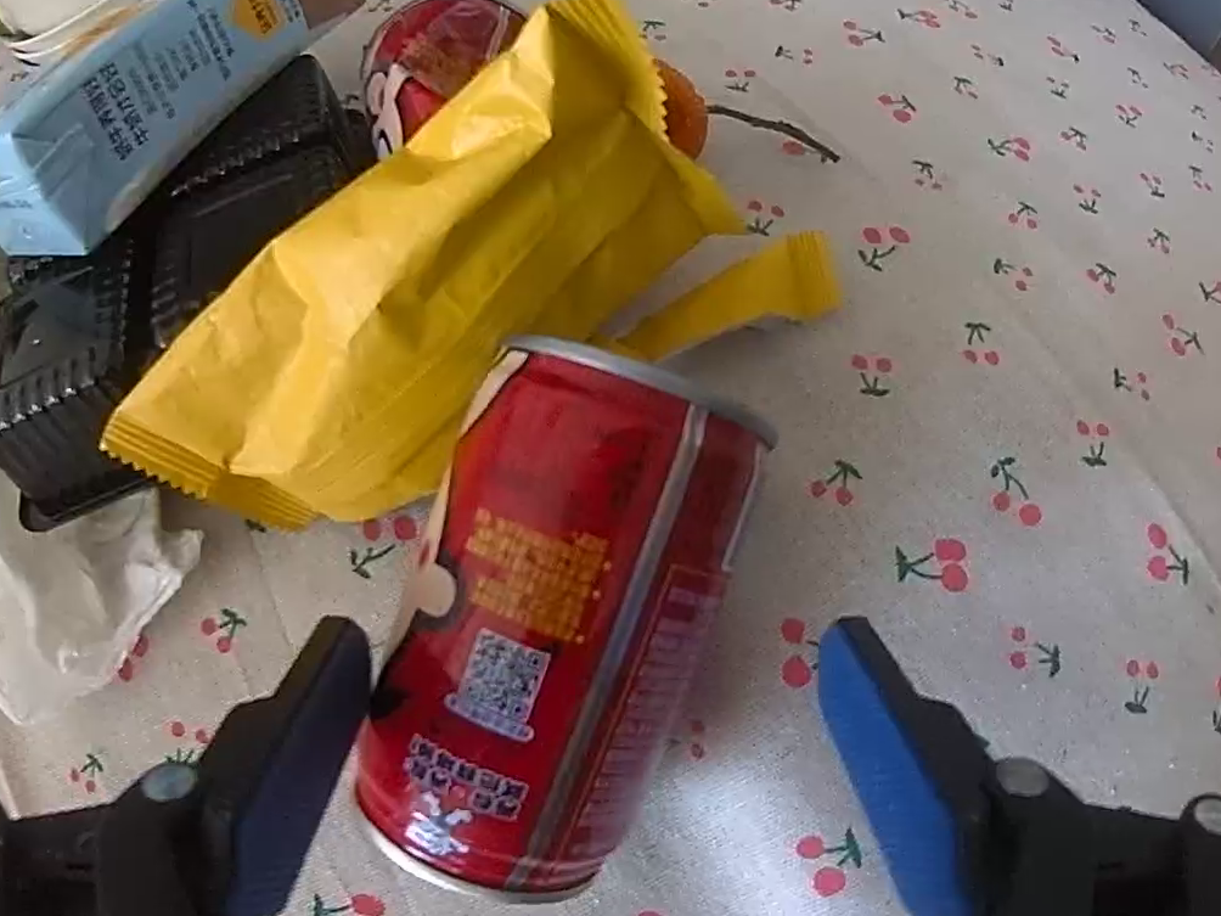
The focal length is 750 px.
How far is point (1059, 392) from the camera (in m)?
0.162
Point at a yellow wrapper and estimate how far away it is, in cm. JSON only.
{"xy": [431, 282], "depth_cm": 11.9}
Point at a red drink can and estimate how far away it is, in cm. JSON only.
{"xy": [564, 623], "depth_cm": 10.1}
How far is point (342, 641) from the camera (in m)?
0.101
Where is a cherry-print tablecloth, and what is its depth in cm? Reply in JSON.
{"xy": [1051, 404], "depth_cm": 16.1}
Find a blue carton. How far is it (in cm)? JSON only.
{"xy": [139, 100], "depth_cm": 13.1}
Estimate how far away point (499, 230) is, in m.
0.119
